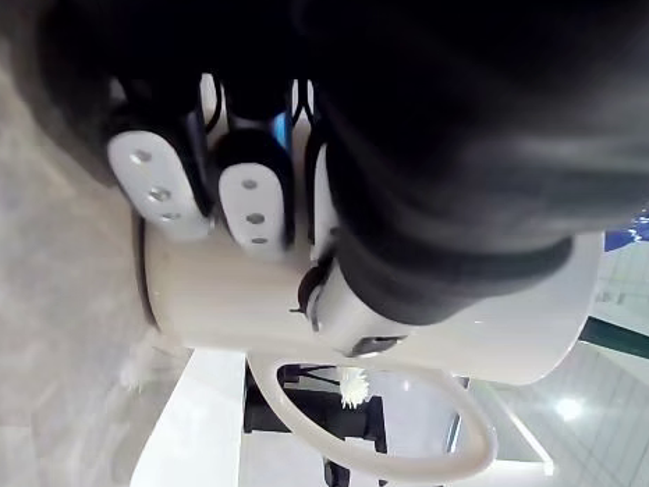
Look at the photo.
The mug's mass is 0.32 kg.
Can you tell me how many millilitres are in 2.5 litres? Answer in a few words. 2500 millilitres
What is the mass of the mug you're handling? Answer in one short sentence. The mug's mass is 0.32 kg.
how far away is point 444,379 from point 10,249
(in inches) About 5.4 inches.
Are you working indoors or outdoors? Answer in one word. Indoors
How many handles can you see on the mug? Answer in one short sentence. I can see one handle on the mug.
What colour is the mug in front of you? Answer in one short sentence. The mug is off-white.
